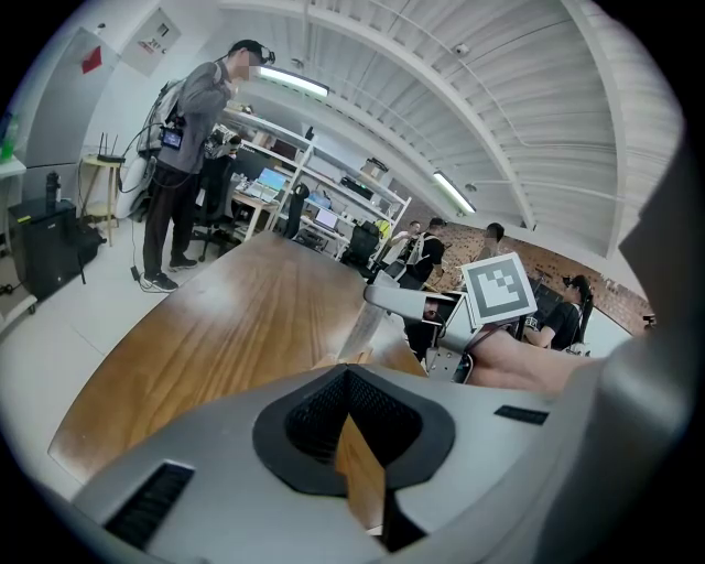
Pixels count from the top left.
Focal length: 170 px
Q1. Camera-to-spot at pixel [470, 187] range, in m? Digits only.
A1. 2.12

Q2. At what distance from the camera does the spot at pixel [358, 310] appear, in m? Digits only.
A2. 0.56

Q3. Taking depth into account, what's the distance between the spot at pixel [358, 310] and the spot at pixel [448, 156], in m? Digits only.
A3. 3.28

